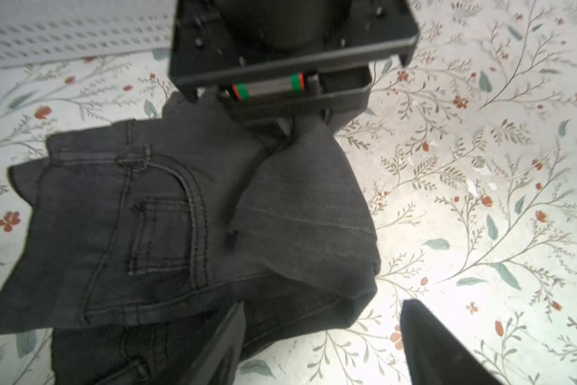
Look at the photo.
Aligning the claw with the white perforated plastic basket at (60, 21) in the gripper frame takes twenty-four centimetres left and twelve centimetres up.
